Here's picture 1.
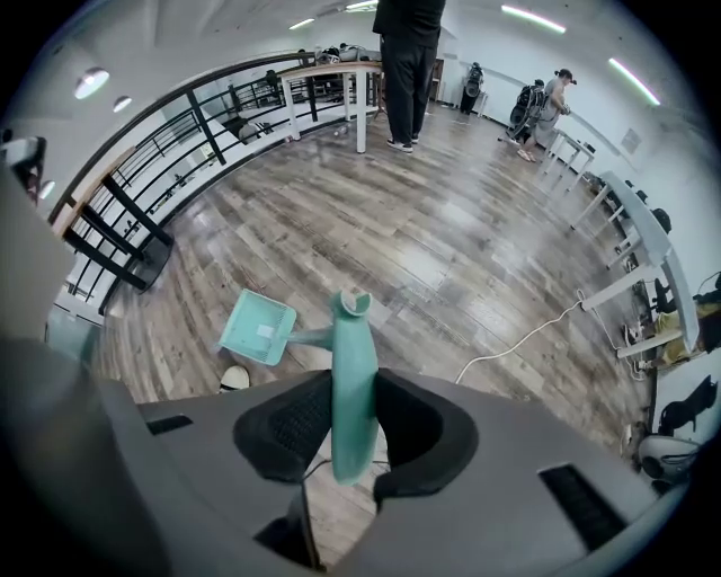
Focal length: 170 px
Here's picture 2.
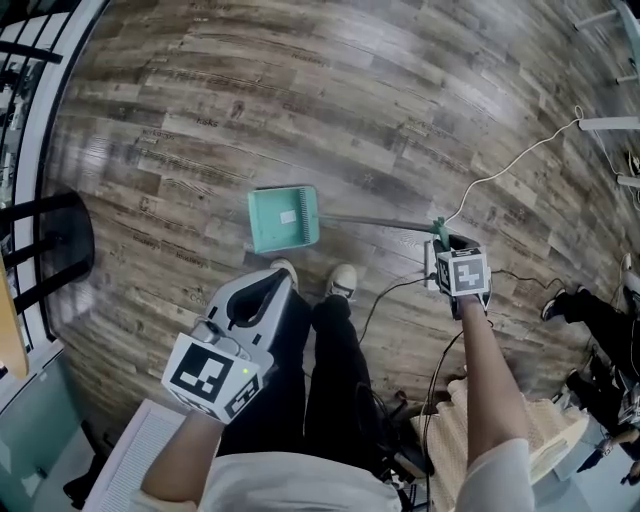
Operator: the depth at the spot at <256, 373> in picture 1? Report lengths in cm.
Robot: roughly 57.8 centimetres
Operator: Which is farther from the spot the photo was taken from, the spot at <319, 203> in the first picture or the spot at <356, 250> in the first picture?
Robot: the spot at <319, 203> in the first picture
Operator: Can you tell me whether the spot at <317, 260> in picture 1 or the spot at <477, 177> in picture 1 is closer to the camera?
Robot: the spot at <317, 260> in picture 1
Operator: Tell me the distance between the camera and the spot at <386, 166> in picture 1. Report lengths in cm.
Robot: roughly 118.7 centimetres
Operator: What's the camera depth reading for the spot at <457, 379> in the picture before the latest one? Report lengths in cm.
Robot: roughly 55.6 centimetres
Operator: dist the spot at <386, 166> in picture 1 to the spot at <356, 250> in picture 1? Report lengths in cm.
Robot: roughly 89.6 centimetres
